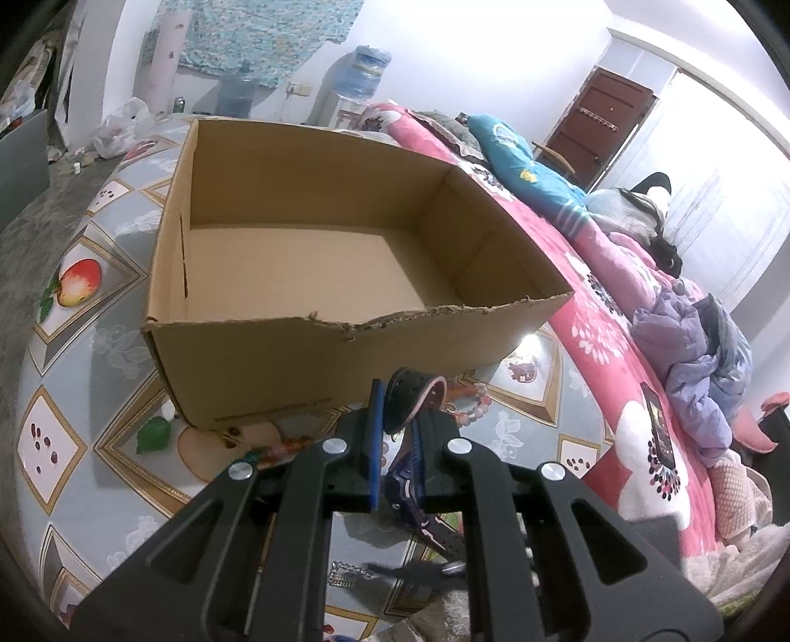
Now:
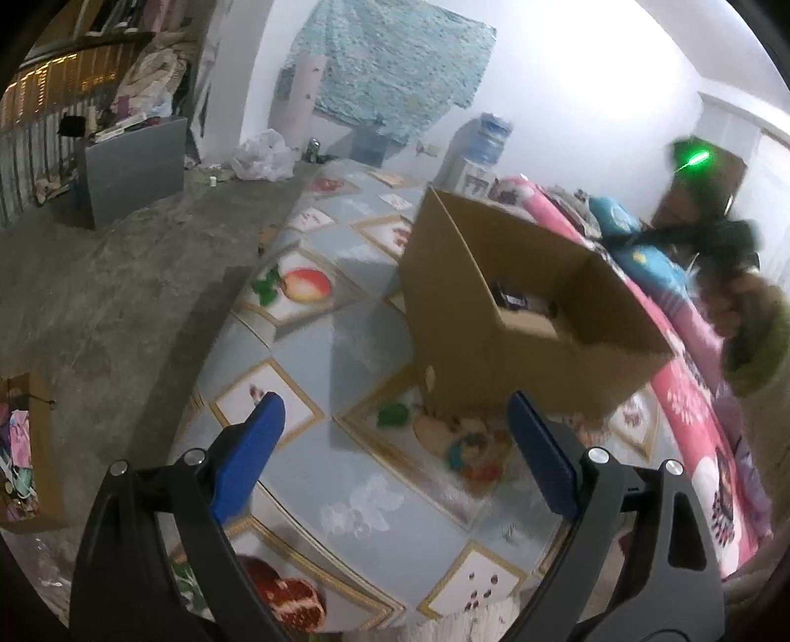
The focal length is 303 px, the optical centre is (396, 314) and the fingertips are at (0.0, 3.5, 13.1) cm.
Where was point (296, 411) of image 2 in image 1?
[64, 446]
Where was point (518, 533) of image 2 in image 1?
[345, 570]
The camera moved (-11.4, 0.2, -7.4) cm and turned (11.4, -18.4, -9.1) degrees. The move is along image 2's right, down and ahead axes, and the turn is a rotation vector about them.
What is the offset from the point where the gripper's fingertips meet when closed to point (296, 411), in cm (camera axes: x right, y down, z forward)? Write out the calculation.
In image 1: (64, 446)
Lens distortion: too large to triangulate
Estimated depth ≈ 20.6 cm
Right of the camera ≈ -7.4 cm
Down from the camera ≈ 7.1 cm
Offset = (right, down, depth) − fingertips = (-7.4, 7.1, 20.6) − (0.0, 3.5, 13.1) = (-7.4, 3.6, 7.5) cm
Would closing now pinch that exact spot? no
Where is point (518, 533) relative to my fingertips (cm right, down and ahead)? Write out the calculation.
In image 1: (345, 570)
Lens distortion: noticeable, but triangulation still works here
With the camera's turn undone = (345, 570) rotated by (-11.4, 18.4, 9.1) degrees = (389, 679)
Parallax in y = 679 − 533 = 146 px
Pixels from centre = 679 − 314 = 365 px
Depth = (focal length × move down − pixels from centre × move ahead) / parallax = (303 × 0.2 − 365 × (-7.4)) / 146 = (60.6 − (-2701)) / 146 = 2761.6 / 146 = 18.9 cm
Right of the camera ≈ 10.1 cm
Down from the camera ≈ 18.2 cm
Offset = (right, down, depth) − fingertips = (10.1, 18.2, 18.9) − (0.0, 3.5, 13.1) = (10.1, 14.7, 5.8) cm
Would closing now pinch that exact spot? no
